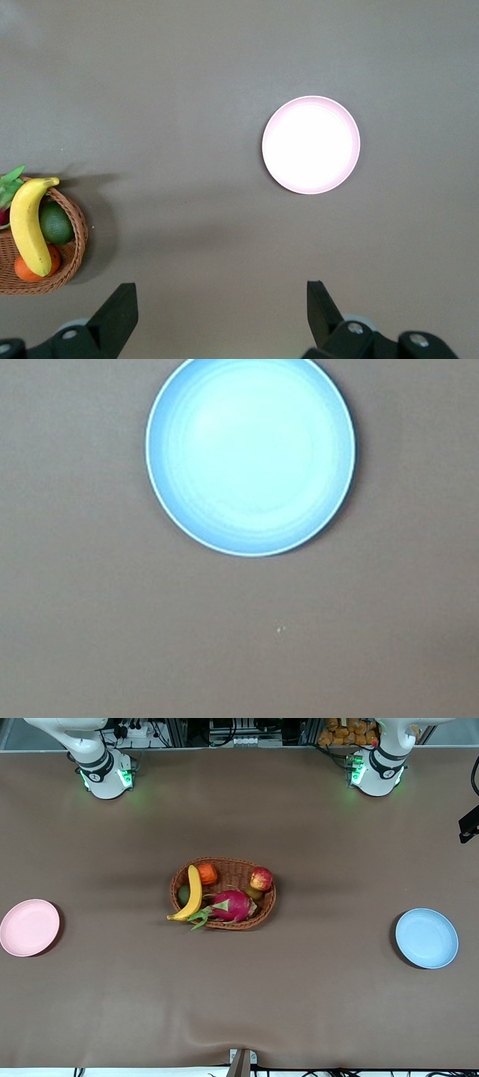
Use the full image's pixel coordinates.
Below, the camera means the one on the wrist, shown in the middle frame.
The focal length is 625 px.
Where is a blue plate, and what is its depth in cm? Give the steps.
Pixel: (249, 448)
Endpoints: (145, 448), (355, 448)
Apparent size = 355 - 145 = 210 px
Real size ≈ 20.0 cm
Distance = focal length · real size / apparent size = 625 · 20.0 / 210 = 59.5 cm
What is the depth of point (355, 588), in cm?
62.3
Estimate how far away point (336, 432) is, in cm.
58.1
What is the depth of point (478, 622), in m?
0.62
